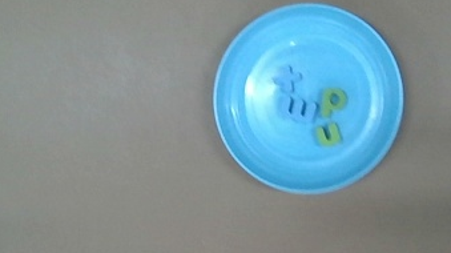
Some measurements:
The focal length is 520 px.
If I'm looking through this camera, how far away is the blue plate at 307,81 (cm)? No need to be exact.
56 cm
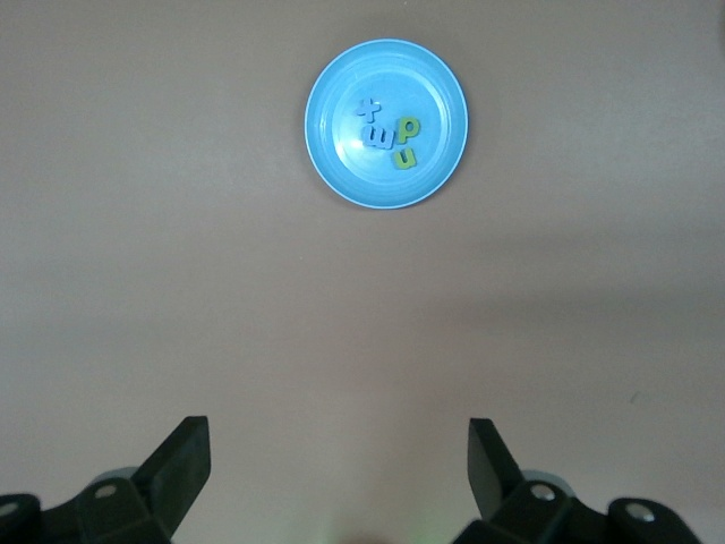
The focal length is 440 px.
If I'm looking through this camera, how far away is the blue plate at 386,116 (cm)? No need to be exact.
55 cm
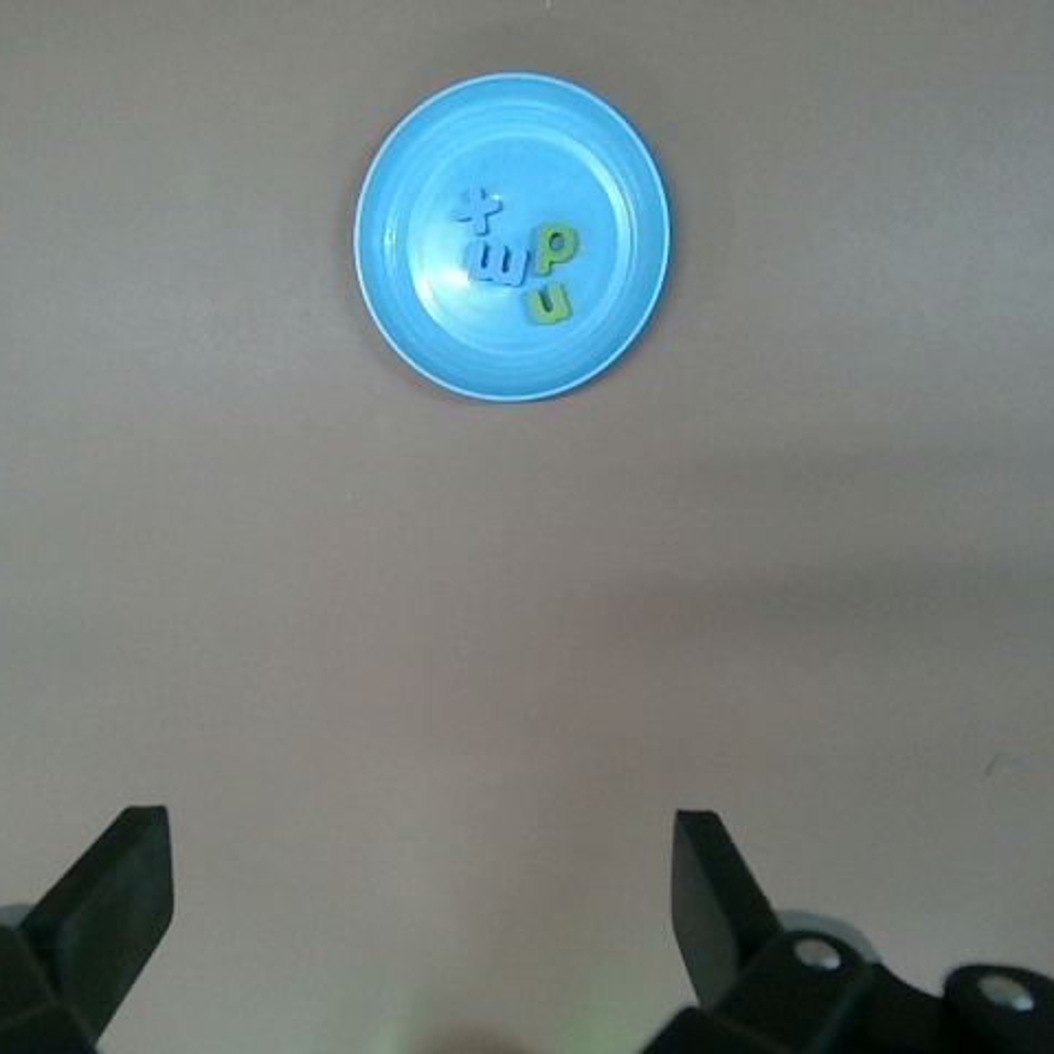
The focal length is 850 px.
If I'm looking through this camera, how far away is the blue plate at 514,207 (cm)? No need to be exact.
55 cm
